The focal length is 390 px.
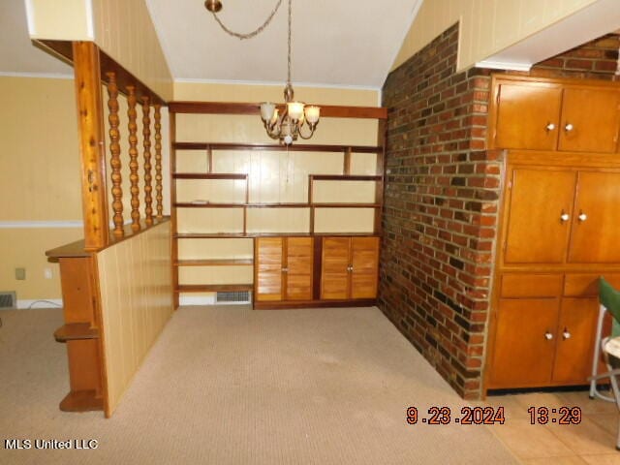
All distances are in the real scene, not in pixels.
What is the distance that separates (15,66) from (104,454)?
3.89m

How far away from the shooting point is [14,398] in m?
2.56

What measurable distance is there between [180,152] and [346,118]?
1.95m

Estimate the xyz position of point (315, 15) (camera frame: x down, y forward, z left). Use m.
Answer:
(-1.94, 3.46, -0.05)

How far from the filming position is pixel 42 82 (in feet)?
13.3

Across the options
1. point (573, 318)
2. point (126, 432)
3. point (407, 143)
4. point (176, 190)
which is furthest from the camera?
point (176, 190)

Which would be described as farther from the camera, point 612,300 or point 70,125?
point 70,125

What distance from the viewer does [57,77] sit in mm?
4074

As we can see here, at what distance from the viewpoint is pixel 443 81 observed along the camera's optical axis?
292 centimetres

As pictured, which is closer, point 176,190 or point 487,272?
point 487,272

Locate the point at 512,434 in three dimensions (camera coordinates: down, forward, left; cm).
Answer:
(120, 229, -121)

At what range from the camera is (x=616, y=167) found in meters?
2.53

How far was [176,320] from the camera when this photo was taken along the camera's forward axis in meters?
3.99

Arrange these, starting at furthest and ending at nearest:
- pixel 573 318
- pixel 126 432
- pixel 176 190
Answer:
pixel 176 190
pixel 573 318
pixel 126 432

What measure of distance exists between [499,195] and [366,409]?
1.61m

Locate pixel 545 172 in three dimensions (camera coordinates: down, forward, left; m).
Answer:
(-0.38, 2.47, -1.51)

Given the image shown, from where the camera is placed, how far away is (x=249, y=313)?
4.21 meters

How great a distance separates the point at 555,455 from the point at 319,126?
365 centimetres

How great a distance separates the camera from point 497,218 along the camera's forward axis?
8.05 feet

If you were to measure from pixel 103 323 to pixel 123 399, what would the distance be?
0.62 meters

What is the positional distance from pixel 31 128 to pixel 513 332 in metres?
4.91

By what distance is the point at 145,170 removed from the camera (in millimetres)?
3518
